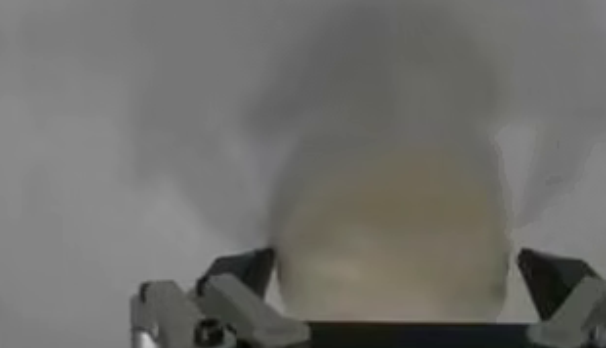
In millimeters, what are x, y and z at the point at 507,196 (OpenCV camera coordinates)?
(80, 9, 244)

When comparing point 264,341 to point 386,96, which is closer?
point 264,341

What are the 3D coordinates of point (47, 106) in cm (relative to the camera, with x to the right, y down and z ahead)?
(-8.7, -2.4, 22.7)

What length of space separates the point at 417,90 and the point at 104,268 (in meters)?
0.129

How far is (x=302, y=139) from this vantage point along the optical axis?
23.7cm

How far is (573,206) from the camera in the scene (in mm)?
246

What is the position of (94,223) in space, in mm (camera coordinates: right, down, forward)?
(-72, 17, 234)

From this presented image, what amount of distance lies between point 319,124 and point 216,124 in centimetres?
3.7

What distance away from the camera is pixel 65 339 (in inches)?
9.31

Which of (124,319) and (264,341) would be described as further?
(124,319)

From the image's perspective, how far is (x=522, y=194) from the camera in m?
0.244

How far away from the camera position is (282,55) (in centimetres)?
23.3

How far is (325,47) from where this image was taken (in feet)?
0.767

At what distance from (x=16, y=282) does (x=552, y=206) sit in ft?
0.644

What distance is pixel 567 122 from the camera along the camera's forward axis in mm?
242

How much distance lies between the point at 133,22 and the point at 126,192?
0.197 ft

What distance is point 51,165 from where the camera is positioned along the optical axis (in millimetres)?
230

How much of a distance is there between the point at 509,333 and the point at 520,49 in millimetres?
121

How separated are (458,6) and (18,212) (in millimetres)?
172

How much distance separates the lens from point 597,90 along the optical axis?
24.1cm
